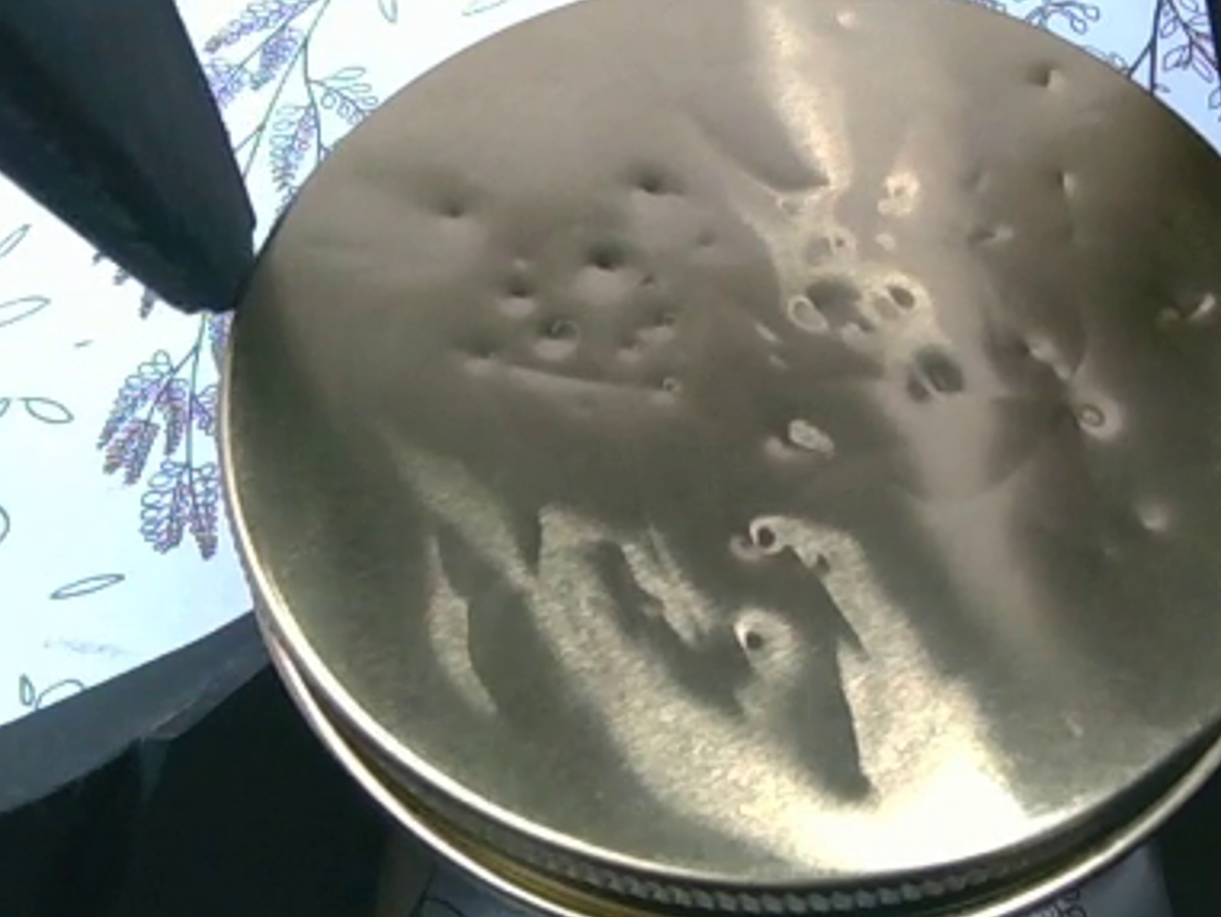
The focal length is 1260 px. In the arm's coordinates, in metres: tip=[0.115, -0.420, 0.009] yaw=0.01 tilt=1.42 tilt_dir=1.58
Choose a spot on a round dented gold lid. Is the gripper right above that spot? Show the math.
Round dented gold lid: pixel (783, 440)
Going straight down, the gripper lands at: (770, 580)
Gap right in the image ≈ 0.000 m
Gap up in the image ≈ -0.016 m (measured in the arm's xy plane; from this camera angle, the point appears above the landing spot)
Image right, in the arm's axes = (cos(yaw), sin(yaw)) = (cos(0.01), sin(0.01)) = (1.000, 0.010)
Image up, in the arm's axes = (-sin(yaw), cos(yaw)) = (-0.010, 1.000)
Move = gap right × image right + gap up × image up = 0.000 × (1.000, 0.010) + (-0.016) × (-0.010, 1.000) = (0.000, -0.016) m
New position = tip + move = (0.115, -0.420) + (0.000, -0.016) = (0.115, -0.436) m
Distance to move = √(0.000² + (-0.016)²) = 0.016 m
Lined up (within 0.02 m)? 0.016 < 0.02, so yes
